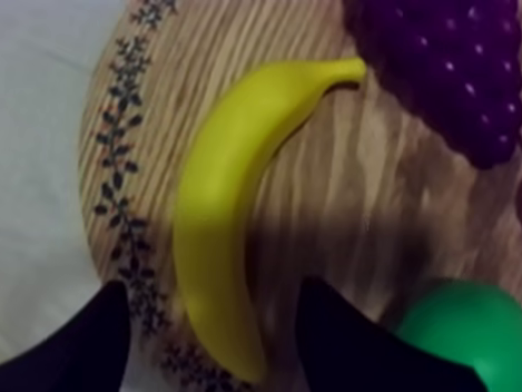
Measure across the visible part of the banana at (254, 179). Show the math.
Real size ≈ 13.6 cm
Edge pixels: (200, 342), (294, 61)
Apparent size = √((294 − 200)² + (342 − 61)²) = 296 px
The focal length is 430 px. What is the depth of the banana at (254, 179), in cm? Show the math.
Distance = focal length × real size / apparent size = 430 × 13.6 / 296 = 19.8 cm
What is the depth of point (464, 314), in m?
0.14
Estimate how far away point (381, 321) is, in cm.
20.2
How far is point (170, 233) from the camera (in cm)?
22.0
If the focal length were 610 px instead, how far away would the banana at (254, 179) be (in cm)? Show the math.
Distance = focal length × real size / apparent size = 610 × 13.6 / 296 = 28.0 cm
